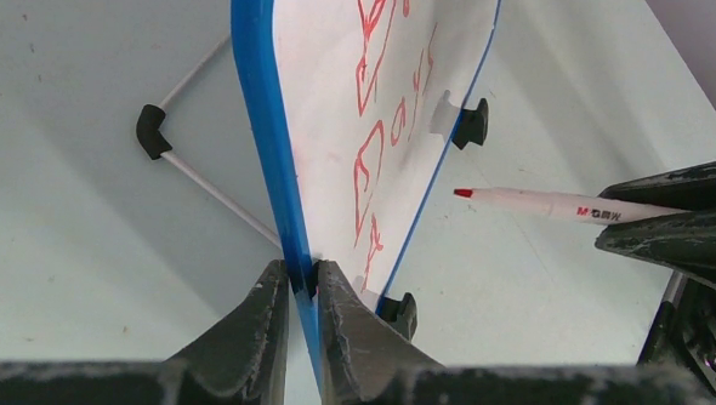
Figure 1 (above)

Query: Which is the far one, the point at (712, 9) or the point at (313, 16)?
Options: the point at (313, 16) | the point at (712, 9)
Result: the point at (712, 9)
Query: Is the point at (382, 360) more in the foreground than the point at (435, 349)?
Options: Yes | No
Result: Yes
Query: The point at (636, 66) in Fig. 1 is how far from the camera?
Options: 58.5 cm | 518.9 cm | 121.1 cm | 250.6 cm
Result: 58.5 cm
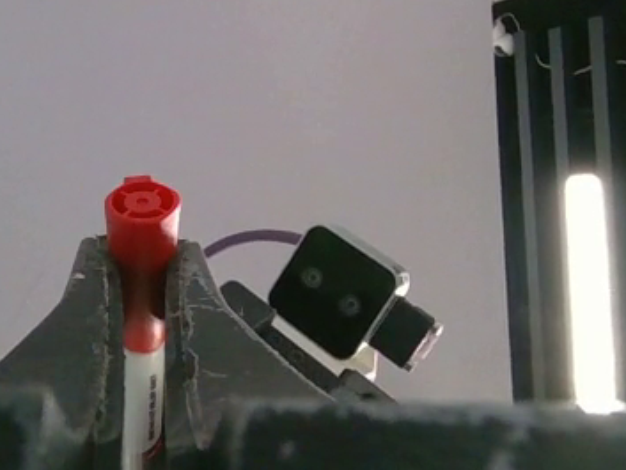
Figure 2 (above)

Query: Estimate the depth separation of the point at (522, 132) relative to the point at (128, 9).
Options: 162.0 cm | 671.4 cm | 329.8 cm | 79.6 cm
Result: 162.0 cm
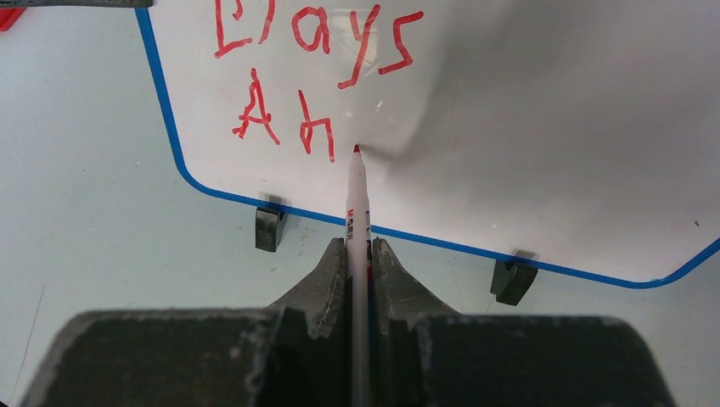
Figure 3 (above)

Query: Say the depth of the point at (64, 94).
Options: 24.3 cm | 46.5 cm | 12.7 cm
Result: 24.3 cm
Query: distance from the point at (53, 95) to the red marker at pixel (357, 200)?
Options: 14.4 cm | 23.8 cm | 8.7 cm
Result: 23.8 cm
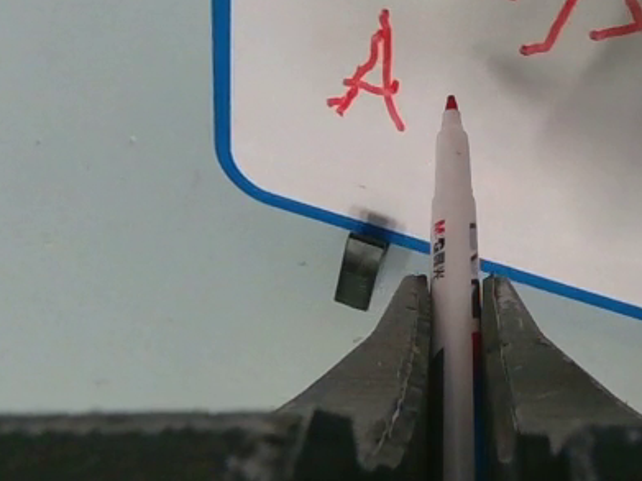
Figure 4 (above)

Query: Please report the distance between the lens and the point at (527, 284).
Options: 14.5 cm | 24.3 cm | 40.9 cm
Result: 24.3 cm
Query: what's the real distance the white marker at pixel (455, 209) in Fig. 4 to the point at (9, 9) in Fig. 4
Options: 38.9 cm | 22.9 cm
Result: 22.9 cm
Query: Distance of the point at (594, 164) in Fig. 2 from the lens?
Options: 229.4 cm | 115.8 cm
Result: 229.4 cm
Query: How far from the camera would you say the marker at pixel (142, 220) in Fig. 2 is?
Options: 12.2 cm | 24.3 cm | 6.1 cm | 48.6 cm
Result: 12.2 cm
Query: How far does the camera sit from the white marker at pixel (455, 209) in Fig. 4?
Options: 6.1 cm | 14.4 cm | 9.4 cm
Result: 14.4 cm
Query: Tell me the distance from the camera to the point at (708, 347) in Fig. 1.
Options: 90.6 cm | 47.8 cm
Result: 47.8 cm
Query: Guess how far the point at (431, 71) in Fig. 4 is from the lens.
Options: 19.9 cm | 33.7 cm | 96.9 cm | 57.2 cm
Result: 19.9 cm
